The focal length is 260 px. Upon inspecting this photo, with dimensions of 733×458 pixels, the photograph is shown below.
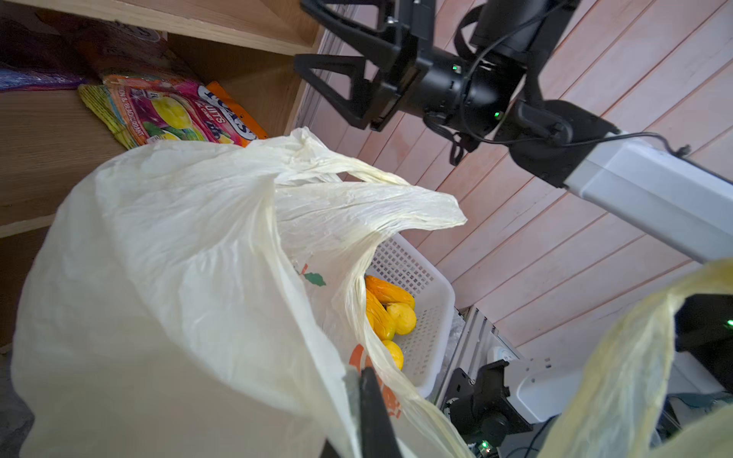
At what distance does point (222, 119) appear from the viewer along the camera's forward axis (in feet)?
1.076

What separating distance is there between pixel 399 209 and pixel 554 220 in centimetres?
57.6

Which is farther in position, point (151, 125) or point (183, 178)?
point (151, 125)

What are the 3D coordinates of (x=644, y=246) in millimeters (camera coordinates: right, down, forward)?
(564, 18, 506)

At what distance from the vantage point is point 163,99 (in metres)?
0.295

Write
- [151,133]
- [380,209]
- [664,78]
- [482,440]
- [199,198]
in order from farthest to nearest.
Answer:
1. [664,78]
2. [482,440]
3. [151,133]
4. [380,209]
5. [199,198]

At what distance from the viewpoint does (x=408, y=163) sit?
27.87 inches

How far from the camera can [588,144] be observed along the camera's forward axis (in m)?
0.214

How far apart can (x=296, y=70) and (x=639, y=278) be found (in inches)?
28.62

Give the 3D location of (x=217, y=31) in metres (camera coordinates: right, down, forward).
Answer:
(-0.113, -0.154, 0.206)

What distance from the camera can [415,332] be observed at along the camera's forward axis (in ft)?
1.561

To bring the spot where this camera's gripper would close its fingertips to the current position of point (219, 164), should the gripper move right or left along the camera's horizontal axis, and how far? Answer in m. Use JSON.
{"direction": "left", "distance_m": 0.071}

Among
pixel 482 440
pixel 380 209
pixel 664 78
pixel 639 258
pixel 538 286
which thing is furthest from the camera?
pixel 538 286

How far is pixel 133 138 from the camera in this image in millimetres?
269

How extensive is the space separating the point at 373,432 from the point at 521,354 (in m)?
0.815

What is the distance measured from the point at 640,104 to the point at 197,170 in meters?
0.690

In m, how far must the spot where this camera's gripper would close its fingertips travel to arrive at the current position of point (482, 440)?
0.429

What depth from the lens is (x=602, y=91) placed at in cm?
47.4

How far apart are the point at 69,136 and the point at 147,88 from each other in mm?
94

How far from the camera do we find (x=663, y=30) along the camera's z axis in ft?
1.370

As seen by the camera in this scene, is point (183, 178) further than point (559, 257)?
No

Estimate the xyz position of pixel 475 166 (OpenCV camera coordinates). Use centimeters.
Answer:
(28.3, -15.7, 62.3)

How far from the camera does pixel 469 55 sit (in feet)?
0.785

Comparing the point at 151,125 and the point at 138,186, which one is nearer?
the point at 138,186

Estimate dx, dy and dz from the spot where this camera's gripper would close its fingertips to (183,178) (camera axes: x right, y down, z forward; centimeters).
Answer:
(-8.4, -7.7, 3.0)

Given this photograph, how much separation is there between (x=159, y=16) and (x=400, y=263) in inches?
19.16

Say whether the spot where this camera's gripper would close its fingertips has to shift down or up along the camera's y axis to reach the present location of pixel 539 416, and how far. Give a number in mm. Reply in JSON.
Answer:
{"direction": "down", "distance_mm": 173}
